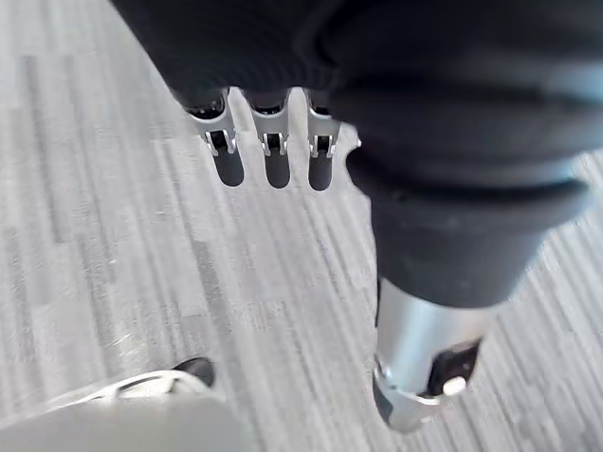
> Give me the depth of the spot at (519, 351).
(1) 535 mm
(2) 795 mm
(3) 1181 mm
2
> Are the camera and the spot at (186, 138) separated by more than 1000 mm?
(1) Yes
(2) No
2
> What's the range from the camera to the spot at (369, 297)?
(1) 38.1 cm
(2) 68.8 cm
2
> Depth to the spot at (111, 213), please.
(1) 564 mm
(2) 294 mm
1
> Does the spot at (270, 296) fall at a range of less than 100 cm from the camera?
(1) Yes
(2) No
1
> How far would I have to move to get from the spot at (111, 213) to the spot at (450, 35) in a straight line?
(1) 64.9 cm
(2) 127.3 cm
1
